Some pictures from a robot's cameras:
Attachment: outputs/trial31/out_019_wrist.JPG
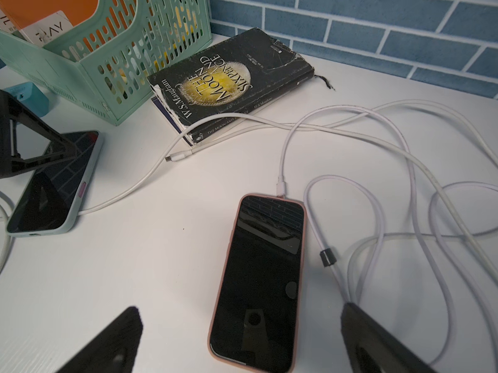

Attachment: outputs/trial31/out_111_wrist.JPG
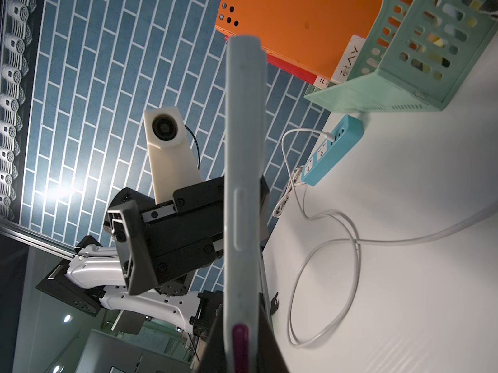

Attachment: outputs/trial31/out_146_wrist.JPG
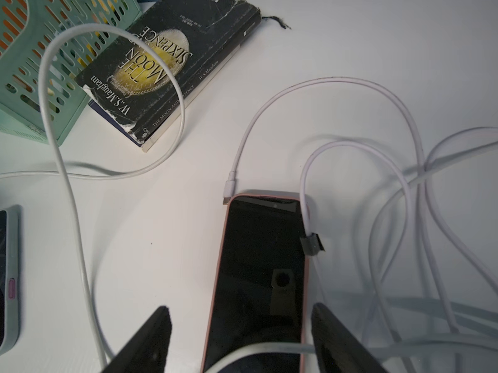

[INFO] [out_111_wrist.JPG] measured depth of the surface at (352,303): 25cm.
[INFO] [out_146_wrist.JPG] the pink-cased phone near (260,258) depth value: 18cm.
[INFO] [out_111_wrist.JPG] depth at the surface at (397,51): 24cm.
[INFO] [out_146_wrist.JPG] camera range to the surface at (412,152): 21cm.
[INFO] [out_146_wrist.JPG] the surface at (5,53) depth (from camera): 21cm.
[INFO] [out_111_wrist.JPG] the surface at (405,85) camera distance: 24cm.
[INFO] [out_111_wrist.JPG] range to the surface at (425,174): 24cm.
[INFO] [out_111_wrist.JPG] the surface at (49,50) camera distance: 56cm.
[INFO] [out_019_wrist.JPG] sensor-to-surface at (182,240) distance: 23cm.
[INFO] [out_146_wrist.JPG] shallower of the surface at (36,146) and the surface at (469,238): The surface at (469,238).
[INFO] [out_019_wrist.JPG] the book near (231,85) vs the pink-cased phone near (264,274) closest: The pink-cased phone.
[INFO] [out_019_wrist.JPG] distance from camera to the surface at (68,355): 17cm.
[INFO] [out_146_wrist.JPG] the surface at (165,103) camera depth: 24cm.
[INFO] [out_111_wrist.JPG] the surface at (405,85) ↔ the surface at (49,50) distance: 84cm.
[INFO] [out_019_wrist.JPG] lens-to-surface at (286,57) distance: 35cm.
